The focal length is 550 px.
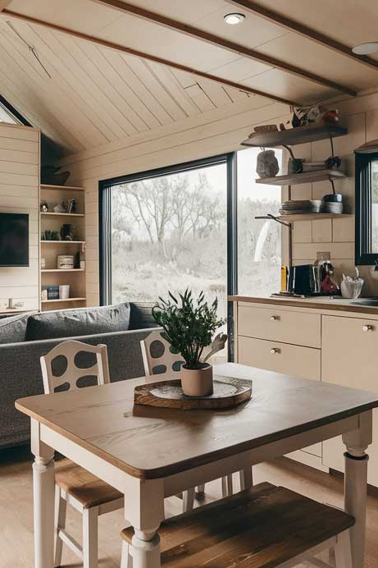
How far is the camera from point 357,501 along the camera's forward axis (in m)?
1.93

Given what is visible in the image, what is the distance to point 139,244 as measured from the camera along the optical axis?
19.1ft

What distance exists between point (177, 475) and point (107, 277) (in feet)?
16.4

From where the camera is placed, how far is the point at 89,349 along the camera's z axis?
7.79 ft

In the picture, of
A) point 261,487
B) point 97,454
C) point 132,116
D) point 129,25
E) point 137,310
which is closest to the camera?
point 97,454

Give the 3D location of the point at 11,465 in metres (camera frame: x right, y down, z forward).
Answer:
(-1.06, 1.08, 3.24)

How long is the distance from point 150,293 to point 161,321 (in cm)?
387

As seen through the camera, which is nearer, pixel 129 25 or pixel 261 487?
pixel 261 487

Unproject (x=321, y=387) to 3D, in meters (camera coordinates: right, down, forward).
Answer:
(0.48, 0.38, 2.06)

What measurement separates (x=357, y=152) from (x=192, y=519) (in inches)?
102

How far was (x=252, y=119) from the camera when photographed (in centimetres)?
439

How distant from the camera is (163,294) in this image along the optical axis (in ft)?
18.3

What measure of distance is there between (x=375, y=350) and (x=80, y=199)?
465cm

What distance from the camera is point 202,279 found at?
16.6ft

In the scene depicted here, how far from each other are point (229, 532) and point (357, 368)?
1.55 m

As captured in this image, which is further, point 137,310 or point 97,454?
point 137,310

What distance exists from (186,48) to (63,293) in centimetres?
423

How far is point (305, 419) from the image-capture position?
1.67 m

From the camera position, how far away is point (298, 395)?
195cm

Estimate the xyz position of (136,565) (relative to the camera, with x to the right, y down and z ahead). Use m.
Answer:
(-0.13, 0.71, 1.41)

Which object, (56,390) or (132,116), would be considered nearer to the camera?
(56,390)

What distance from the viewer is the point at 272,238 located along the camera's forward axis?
436cm

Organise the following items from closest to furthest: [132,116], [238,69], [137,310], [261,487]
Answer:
[261,487]
[238,69]
[137,310]
[132,116]
